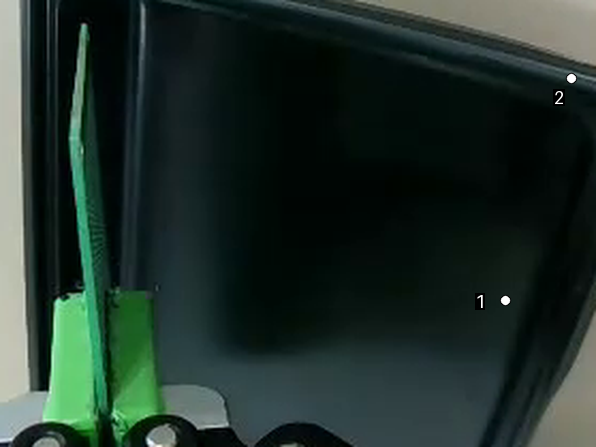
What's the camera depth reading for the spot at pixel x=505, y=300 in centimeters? Around 16.5 cm
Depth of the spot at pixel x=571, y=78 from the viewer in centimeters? Around 11.5 cm
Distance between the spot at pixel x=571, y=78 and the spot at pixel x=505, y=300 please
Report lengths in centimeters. Around 6.3 cm
